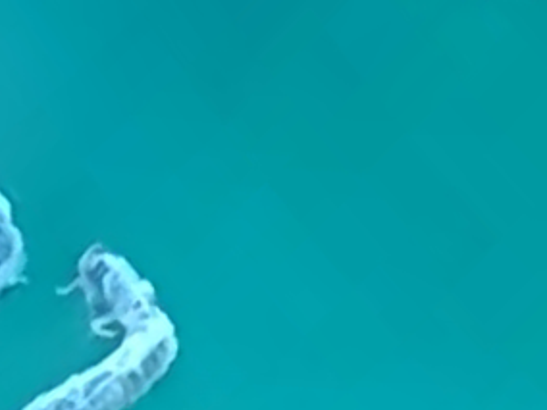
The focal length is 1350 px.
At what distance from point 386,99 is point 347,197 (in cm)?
4.1

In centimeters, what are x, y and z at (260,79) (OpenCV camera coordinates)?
(-0.5, -4.8, 52.7)

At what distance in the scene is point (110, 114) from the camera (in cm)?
50.6

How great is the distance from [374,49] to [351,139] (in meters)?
0.036

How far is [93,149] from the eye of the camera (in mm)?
502

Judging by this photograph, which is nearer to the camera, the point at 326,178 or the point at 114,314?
the point at 114,314

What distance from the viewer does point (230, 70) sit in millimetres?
523

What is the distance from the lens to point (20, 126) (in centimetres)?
48.6

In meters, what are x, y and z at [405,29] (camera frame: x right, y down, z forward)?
(0.051, -0.069, 0.541)

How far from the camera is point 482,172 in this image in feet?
1.774

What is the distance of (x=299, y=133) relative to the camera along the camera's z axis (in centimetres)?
53.2

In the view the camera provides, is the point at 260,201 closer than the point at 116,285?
No

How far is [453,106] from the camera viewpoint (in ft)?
1.769

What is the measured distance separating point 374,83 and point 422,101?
0.067ft

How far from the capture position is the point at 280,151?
1.741ft

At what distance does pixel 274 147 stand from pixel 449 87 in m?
0.073

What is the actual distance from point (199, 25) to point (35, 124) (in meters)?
0.076

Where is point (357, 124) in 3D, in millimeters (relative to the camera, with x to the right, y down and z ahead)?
(33, -32, 537)

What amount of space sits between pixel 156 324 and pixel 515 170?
174 mm

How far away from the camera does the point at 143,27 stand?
0.510m

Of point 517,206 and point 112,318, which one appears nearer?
point 112,318
